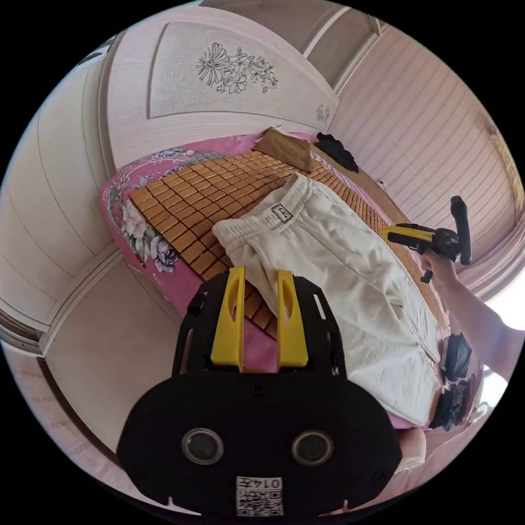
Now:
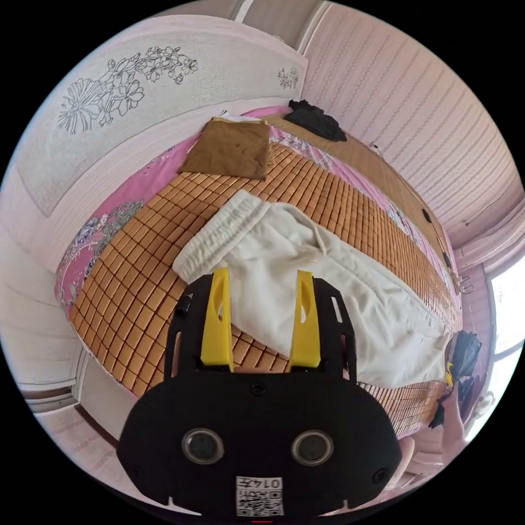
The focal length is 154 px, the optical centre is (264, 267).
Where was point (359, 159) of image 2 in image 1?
[366, 187]
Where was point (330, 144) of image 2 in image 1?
[347, 171]
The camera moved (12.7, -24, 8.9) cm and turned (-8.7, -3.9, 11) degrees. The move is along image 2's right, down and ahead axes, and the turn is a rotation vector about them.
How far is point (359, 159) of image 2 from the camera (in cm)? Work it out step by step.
Same point in image 1: (366, 187)
Lens distortion: too large to triangulate
Depth by eye ~ 62.8 cm
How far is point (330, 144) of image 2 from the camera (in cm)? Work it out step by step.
Same point in image 1: (347, 171)
Lens distortion: too large to triangulate
Depth by eye ~ 60.2 cm
